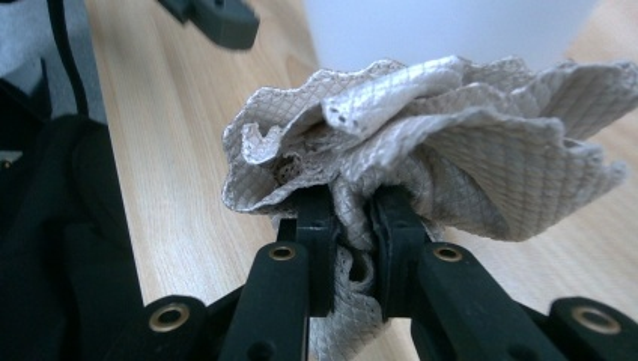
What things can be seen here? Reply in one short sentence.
There is a crumpled cloth, black gripper jaws, a wood-grain tabletop, a smooth white object, dark fabric and part of a dark object near the top.
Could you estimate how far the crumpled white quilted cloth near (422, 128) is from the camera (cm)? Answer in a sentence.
The distance from the camera to the crumpled white quilted cloth near (422, 128) is 7.5 cm.
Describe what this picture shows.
A black gripper is pinching a crumpled, light greyish-beige textured cloth above a light wood-grain surface.
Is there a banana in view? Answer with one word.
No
